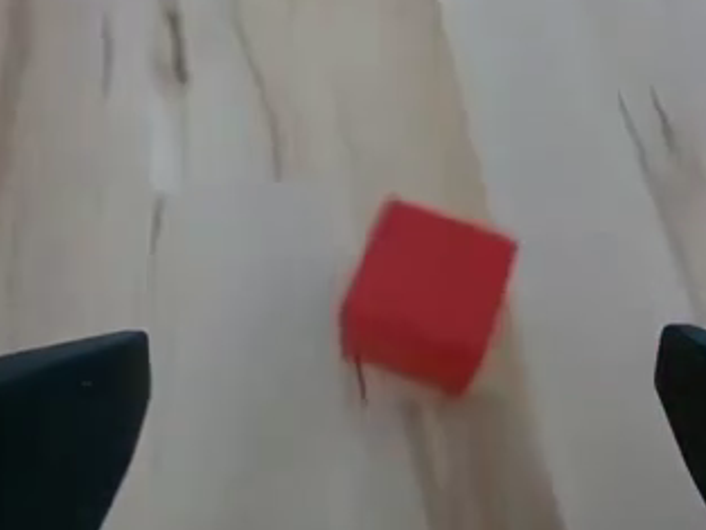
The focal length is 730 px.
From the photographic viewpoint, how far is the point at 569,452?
165mm

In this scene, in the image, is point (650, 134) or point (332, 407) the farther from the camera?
point (650, 134)

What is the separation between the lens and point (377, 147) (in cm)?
19.9

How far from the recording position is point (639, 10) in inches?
8.72

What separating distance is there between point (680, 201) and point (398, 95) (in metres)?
0.08

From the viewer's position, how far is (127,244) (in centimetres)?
18.5

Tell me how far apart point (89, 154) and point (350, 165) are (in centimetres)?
7.1

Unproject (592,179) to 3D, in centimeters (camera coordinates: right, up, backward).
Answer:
(6.4, 2.3, -19.6)

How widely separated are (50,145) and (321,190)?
76 millimetres

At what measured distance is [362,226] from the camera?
18.8 cm

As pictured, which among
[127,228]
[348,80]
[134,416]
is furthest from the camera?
[348,80]

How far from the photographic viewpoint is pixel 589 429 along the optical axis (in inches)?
6.59

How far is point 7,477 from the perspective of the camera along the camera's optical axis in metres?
0.07

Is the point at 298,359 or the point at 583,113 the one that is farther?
the point at 583,113

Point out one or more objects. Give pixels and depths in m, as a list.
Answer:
- small red cube (429, 294): 0.155 m

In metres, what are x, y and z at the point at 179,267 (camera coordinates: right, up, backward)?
(-0.043, 0.000, -0.182)

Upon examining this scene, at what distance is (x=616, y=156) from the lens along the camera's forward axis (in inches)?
7.83

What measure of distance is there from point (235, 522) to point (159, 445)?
0.079 ft
